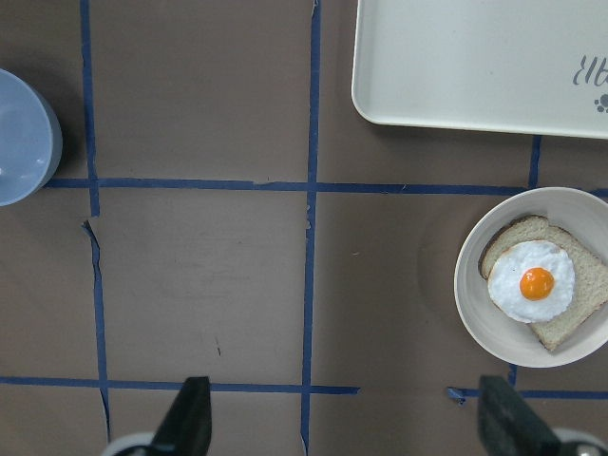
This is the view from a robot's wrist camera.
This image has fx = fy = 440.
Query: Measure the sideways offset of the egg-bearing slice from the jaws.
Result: Right: 221 mm.
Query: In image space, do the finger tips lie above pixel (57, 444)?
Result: Yes.
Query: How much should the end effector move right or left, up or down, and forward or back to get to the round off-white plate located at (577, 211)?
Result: Right: 275 mm / up: 42 mm / forward: 320 mm.
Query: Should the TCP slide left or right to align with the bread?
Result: Right.
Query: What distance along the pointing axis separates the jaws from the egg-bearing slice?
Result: 303 mm.
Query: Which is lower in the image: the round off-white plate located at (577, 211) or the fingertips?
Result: The fingertips.
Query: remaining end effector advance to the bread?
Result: 315 mm.
